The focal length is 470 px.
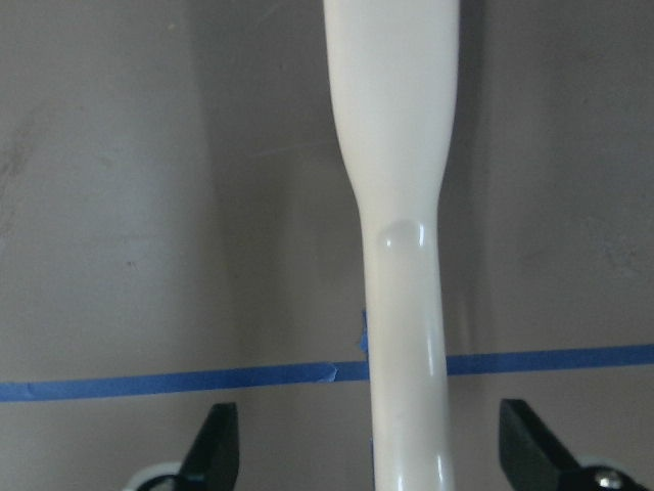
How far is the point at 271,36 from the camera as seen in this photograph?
0.611ft

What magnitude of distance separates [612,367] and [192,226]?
200mm

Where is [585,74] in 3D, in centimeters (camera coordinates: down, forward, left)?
(-6.6, 18.3, -9.8)

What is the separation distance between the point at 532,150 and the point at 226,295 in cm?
14.5

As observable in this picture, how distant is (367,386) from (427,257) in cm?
9.9

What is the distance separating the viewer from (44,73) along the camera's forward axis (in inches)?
7.64

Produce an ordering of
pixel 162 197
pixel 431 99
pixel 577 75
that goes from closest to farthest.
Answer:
pixel 431 99 < pixel 577 75 < pixel 162 197

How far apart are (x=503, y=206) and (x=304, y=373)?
0.386 feet

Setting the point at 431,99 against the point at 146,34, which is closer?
the point at 431,99

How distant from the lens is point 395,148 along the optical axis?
145 mm

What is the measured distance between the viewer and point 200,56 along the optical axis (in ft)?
0.621

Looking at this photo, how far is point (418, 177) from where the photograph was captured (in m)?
0.147

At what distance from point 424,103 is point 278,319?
12.0cm

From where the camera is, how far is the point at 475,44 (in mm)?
180

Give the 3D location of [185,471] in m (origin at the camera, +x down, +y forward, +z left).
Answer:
(0.053, 0.111, 0.034)

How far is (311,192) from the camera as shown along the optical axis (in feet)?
0.661

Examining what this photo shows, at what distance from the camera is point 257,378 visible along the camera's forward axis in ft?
0.740

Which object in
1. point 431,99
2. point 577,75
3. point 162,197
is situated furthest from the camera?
point 162,197

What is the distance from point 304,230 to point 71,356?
0.427ft

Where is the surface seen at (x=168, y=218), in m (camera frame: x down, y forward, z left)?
(-0.011, 0.207, 0.072)

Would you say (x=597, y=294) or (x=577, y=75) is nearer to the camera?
(x=577, y=75)

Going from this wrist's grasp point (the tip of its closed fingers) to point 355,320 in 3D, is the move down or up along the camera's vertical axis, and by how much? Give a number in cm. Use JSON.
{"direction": "up", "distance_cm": 2.4}

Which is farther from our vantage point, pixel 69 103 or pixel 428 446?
pixel 69 103

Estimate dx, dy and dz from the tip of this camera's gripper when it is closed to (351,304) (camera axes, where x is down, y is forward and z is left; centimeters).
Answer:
(-3.2, 5.3, 0.3)

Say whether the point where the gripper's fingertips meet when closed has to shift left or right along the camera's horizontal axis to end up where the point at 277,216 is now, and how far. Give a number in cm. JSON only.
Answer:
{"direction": "left", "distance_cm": 3.5}

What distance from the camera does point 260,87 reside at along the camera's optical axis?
7.53 inches

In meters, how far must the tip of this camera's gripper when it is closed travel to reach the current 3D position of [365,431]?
0.078
